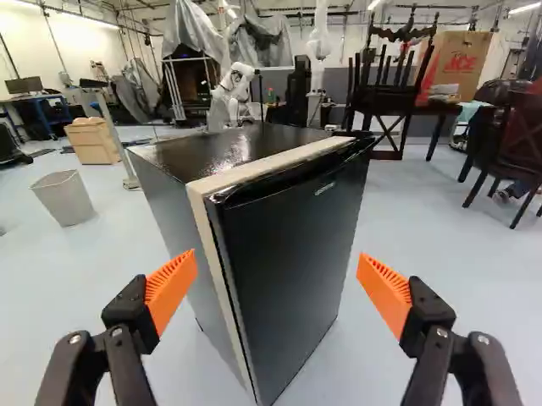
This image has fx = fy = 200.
Prompt: Tell me the distance from the viewpoint to the surface at <203, 96>. Reply in plain English.
Response: The camera is 5.39 meters from the surface at <203, 96>.

Prompt: How far into the scene is the small black fridge at <288, 296>, counting from the camera? Reply in plain English.
Response: Somewhere near 0.48 meters.

Prompt: What's nearer the camera in this picture, the closed door at <318, 255> or the surface at <172, 341>? Reply in plain English.
Response: That would be the closed door at <318, 255>.

Prompt: Say how far the surface at <203, 96> is from the closed door at <318, 255>. Reply in plain English.
Response: About 6.22 meters.

Prompt: Looking at this photo, is the surface at <496, 224> or the surface at <162, 355> farther from where the picture was taken? Reply in plain English.
Response: The surface at <496, 224> lies farther out.

Prompt: Which one is deeper in the image, the surface at <385, 111> or the surface at <409, 172>? Reply in plain English.
Response: The surface at <409, 172>, by depth.

Prompt: How far is the surface at <385, 111> from the small black fridge at <288, 296>? Reply in plain English.
Response: I'd say 2.07 meters.

